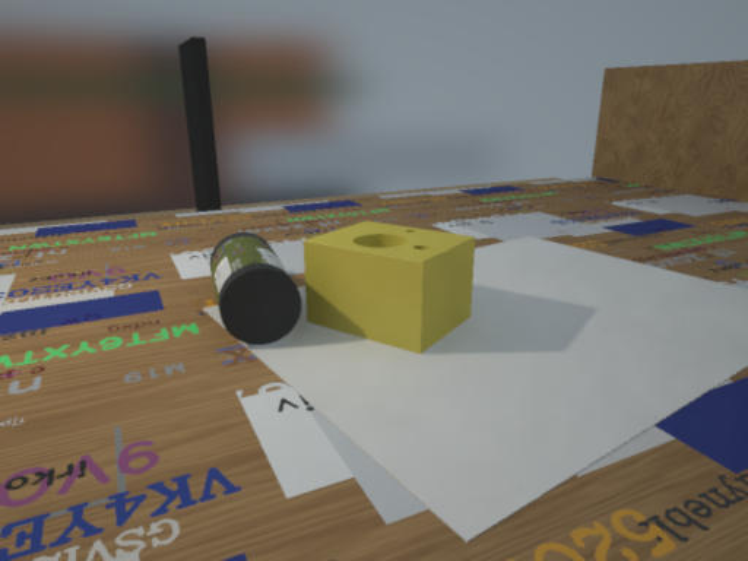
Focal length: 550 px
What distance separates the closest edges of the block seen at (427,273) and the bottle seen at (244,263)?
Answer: Roughly 10 mm.
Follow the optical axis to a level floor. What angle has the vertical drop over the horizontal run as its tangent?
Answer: Roughly 19°.
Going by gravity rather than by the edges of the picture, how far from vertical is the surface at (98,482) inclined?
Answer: Roughly 90°.
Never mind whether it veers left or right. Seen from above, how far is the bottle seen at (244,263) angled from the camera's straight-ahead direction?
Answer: Roughly 19°.
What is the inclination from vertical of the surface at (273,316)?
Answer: Roughly 0°.
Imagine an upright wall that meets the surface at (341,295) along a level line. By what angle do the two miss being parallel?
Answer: Roughly 0°.
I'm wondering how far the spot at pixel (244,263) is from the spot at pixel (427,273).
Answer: Roughly 136 mm.
